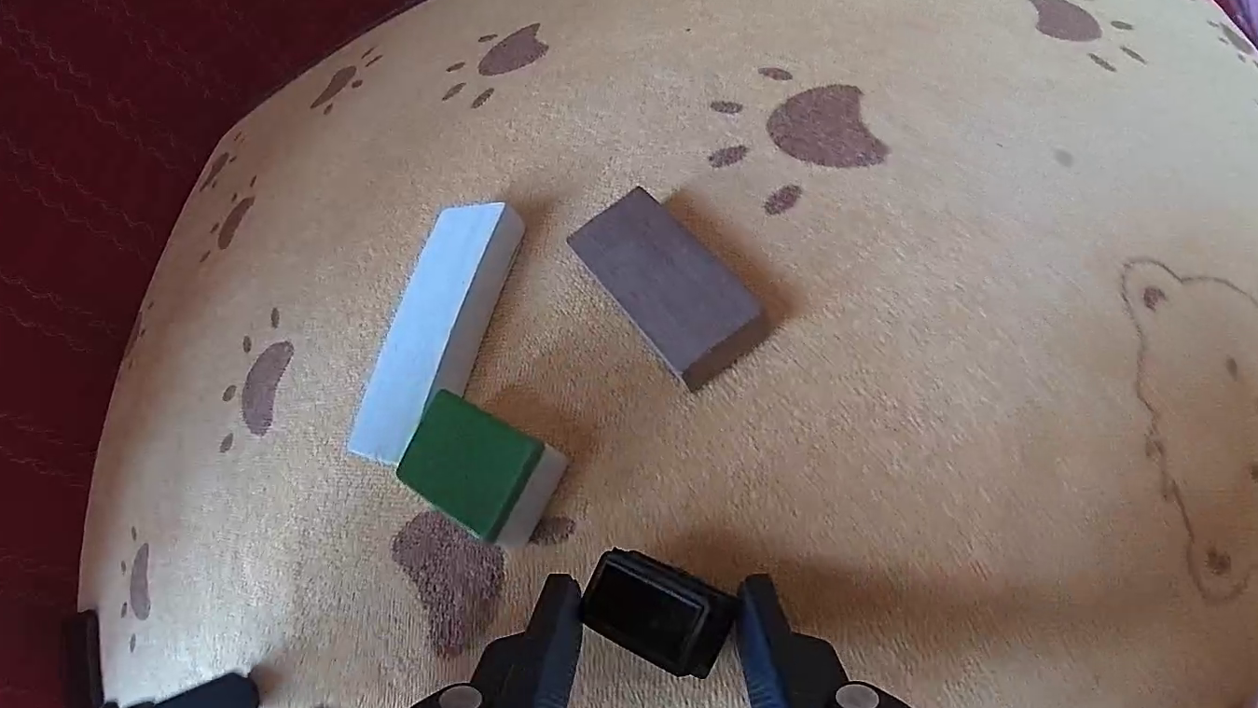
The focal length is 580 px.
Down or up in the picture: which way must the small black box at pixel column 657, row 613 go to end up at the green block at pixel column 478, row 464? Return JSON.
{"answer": "up"}
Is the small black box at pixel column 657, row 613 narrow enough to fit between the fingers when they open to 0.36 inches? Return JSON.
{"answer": false}
